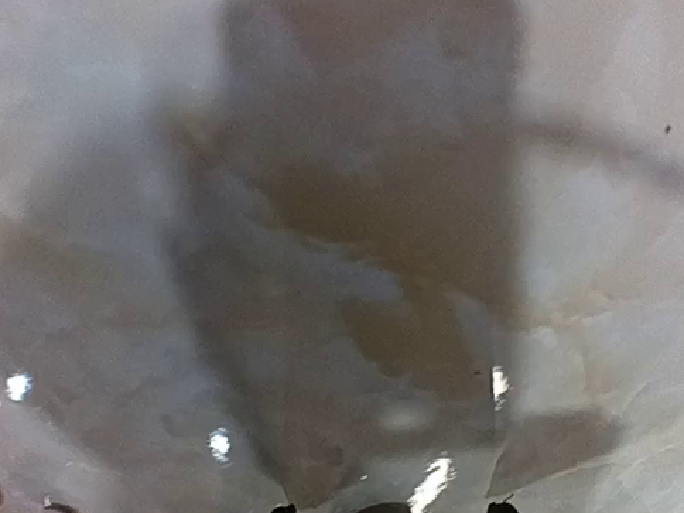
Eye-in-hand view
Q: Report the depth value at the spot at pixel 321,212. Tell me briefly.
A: About 2.5 inches from the camera.
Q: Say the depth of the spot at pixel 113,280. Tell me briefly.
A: 2.8 inches from the camera.
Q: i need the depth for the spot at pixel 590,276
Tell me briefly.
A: Maybe 2.7 inches.
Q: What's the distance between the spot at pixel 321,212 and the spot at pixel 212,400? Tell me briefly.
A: Roughly 1.6 inches in a straight line.
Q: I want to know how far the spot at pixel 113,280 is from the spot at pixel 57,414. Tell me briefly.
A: That's roughly 1.6 inches.
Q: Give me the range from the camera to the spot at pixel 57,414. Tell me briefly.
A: The spot at pixel 57,414 sits about 3.4 inches away.
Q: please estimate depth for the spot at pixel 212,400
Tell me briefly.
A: Maybe 3.2 inches.
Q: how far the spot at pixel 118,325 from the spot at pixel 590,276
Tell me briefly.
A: Looks like 3.0 inches.
